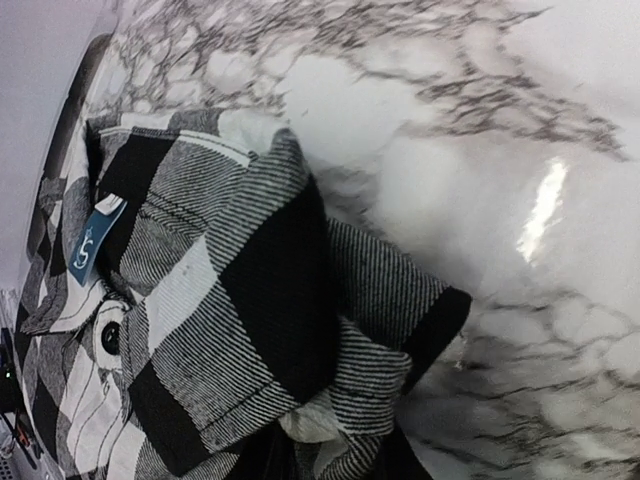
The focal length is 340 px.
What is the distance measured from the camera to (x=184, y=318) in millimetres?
72

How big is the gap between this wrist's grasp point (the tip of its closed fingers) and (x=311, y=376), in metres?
0.046

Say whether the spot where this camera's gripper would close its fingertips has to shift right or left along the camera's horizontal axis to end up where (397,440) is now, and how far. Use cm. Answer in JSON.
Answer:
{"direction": "right", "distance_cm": 1.8}

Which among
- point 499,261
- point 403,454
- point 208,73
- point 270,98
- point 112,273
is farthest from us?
point 208,73

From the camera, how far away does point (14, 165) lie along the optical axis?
216 mm

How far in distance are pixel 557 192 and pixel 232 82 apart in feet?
0.458

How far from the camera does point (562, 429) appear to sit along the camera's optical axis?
0.225 ft

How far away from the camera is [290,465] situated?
0.069 meters

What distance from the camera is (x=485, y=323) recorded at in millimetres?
86

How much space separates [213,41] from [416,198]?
5.54 inches

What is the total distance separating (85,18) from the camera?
217 millimetres

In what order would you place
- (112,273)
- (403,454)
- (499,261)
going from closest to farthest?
(403,454) < (499,261) < (112,273)

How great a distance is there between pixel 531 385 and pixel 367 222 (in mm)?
70

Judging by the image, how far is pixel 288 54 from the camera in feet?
0.435

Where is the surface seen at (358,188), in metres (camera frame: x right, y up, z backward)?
(0.015, 0.016, -0.110)

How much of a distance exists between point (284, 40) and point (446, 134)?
0.086 meters

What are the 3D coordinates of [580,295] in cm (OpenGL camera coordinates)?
(7.3, -1.6, -7.3)

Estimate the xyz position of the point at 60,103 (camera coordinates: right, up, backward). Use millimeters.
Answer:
(-223, 119, -234)

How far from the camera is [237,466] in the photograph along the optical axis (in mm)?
60

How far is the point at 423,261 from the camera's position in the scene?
9.7cm

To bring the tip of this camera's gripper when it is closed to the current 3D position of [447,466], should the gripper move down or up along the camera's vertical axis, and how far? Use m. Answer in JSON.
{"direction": "down", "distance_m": 0.018}

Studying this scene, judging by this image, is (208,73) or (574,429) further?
(208,73)

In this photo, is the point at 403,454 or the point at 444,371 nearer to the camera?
the point at 403,454

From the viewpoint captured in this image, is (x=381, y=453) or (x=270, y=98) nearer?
(x=381, y=453)

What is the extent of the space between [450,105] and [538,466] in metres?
0.114

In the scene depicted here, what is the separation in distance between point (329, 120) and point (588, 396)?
0.122 meters

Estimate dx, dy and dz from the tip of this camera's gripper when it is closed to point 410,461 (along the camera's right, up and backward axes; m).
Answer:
(0.019, 0.005, 0.034)
